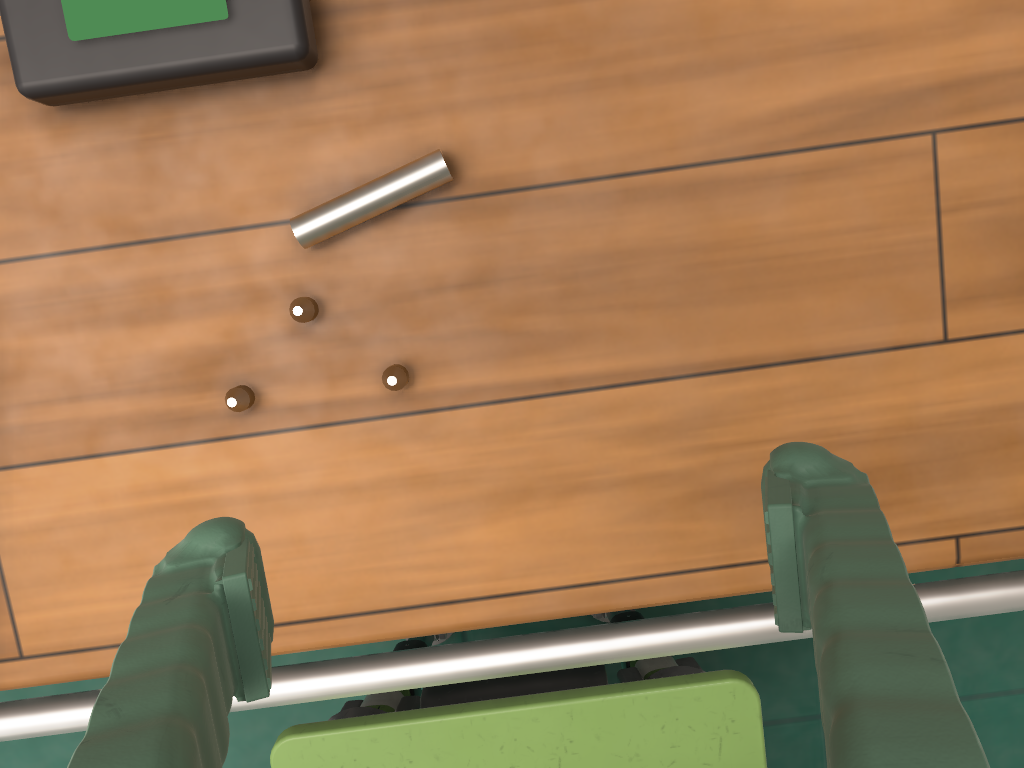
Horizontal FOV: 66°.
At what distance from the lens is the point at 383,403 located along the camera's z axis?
50.8 cm

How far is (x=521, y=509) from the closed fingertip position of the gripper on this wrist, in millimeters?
291

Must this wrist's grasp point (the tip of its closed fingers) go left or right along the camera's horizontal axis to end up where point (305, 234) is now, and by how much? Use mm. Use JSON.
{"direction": "left", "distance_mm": 124}

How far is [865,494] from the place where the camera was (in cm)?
18.9

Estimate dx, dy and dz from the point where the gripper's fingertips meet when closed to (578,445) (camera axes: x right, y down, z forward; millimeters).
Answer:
(42, -7, 283)

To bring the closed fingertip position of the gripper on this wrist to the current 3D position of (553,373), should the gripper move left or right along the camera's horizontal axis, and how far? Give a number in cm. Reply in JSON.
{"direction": "right", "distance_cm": 2.6}

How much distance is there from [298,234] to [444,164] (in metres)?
0.097

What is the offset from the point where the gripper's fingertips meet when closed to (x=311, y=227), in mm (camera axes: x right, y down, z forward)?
(-121, -141, 244)

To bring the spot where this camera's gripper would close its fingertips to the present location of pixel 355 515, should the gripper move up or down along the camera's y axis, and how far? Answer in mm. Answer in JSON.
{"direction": "down", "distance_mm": 39}

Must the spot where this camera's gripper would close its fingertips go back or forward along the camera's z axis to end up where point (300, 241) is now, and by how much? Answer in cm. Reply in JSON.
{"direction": "forward", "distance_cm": 24.7}

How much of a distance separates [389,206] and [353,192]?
0.074 feet

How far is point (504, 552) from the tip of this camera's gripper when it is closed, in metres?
0.300

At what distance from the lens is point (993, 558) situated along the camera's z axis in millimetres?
524

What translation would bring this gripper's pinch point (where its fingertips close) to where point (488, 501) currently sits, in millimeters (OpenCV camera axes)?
(-16, 30, 288)

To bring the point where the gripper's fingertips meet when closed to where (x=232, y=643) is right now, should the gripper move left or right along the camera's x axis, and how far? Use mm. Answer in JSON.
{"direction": "left", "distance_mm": 68}

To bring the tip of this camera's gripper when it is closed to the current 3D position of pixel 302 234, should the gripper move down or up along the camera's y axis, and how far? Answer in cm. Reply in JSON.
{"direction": "up", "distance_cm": 13.7}

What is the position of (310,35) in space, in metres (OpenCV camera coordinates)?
(-0.116, -0.201, 0.456)

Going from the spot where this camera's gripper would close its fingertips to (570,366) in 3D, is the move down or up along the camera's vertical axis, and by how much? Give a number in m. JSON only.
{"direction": "up", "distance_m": 0.058}

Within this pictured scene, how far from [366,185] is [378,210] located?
0.63 inches

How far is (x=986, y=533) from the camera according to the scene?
52.1cm
